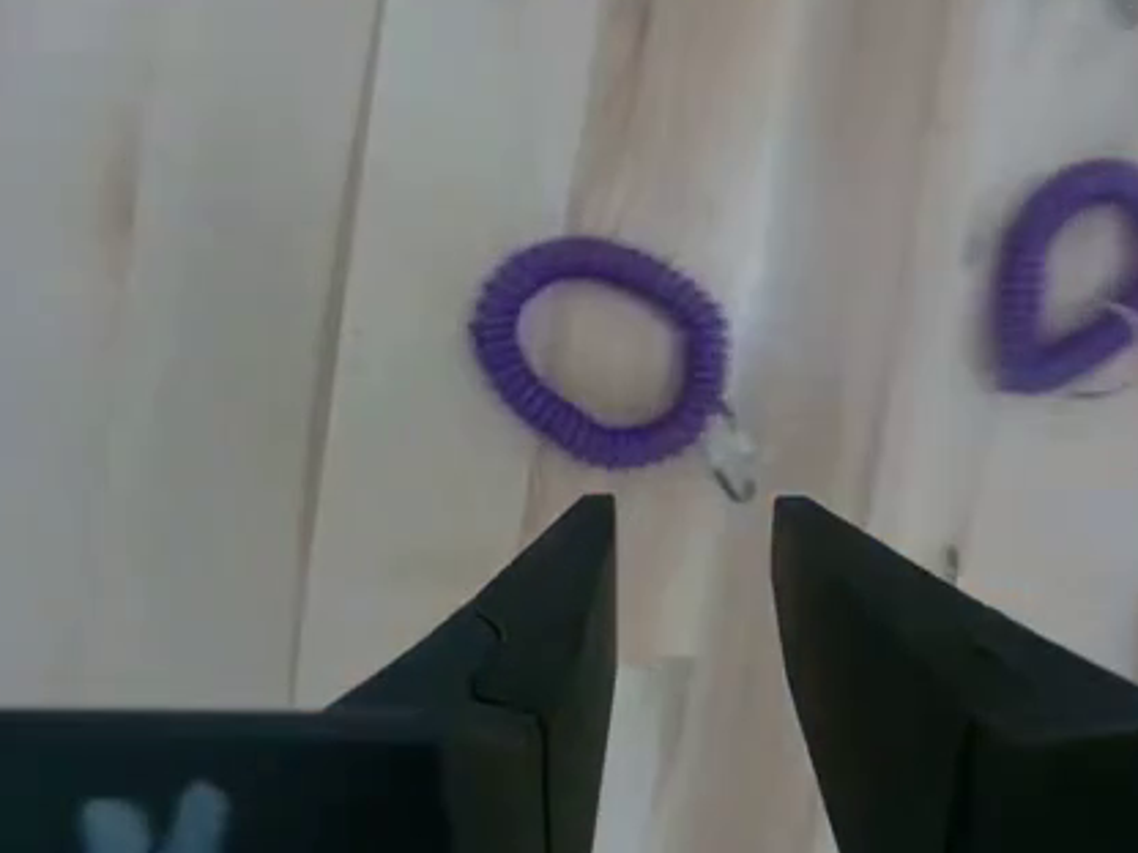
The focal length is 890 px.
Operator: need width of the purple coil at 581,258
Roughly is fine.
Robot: 6cm, roughly.
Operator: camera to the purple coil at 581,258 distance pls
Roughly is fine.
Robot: Looks like 19cm.
